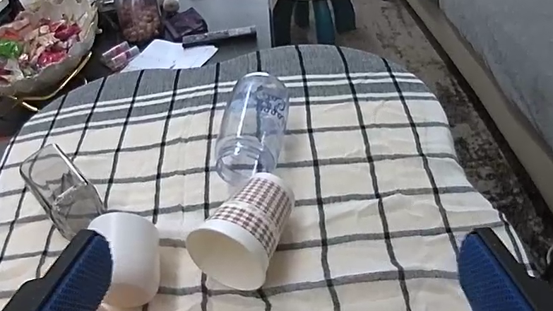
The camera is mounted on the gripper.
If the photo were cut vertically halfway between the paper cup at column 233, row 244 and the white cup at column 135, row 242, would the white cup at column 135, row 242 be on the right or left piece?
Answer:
left
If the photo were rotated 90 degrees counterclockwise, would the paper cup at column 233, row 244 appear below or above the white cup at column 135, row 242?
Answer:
above
